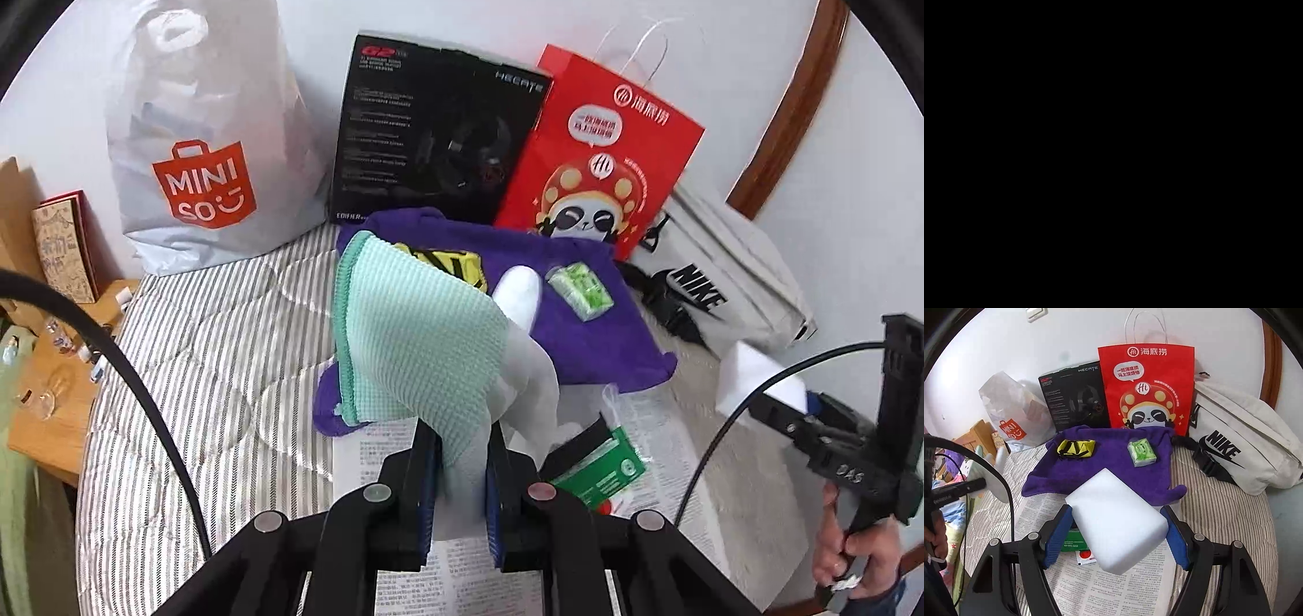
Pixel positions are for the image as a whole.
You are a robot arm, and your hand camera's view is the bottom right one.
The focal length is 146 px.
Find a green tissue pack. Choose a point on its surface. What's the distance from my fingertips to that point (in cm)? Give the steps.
Where the fingertips would meet: at (1117, 509), depth ≈ 12.9 cm
Green tissue pack: at (1142, 454), depth ≈ 34.1 cm
Ahead = object depth − fingertip depth = 34.1 − 12.9 = 21.2 cm
Right of the fingertips ≈ 6.1 cm
Down from the fingertips ≈ -7.2 cm
Total distance = √(ahead² + right² + down²) = √(21.2² + 6.1² + (-7.2)²) = 23.2 cm
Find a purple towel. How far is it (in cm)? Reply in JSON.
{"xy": [1114, 460], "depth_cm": 37.4}
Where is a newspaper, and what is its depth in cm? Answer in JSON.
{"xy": [1094, 590], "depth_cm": 17.7}
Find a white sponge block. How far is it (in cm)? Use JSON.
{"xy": [1114, 519], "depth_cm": 9.6}
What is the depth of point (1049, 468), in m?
0.378
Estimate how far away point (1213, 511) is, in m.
0.244
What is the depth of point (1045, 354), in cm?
34.6
